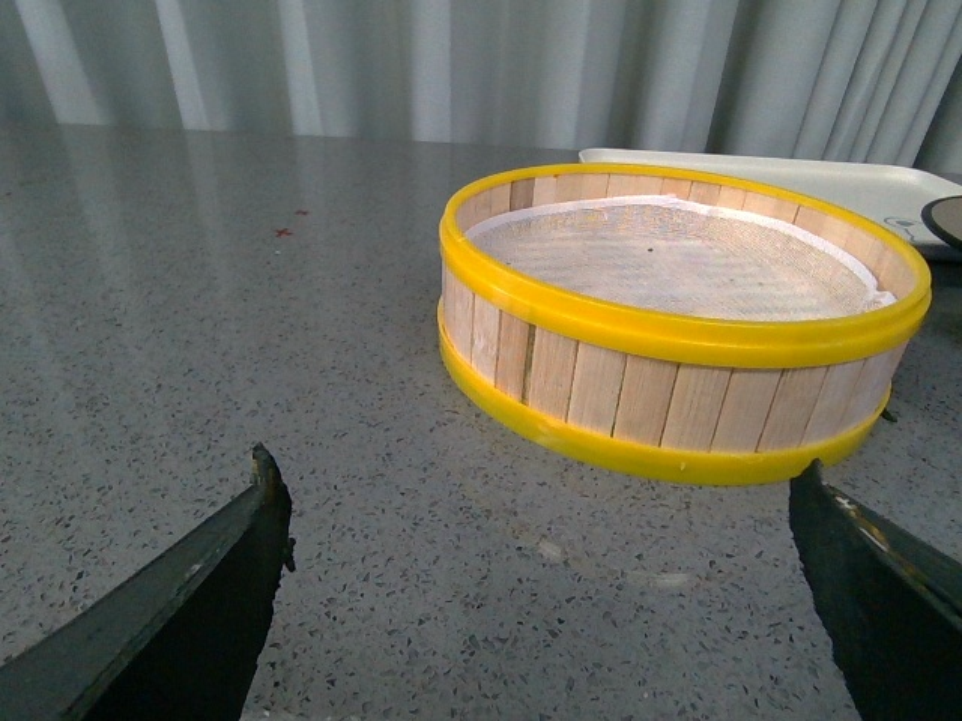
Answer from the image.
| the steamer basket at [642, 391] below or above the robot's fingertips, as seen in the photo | above |
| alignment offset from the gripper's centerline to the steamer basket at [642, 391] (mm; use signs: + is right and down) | [48, 42] |
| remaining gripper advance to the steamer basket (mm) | 99 |
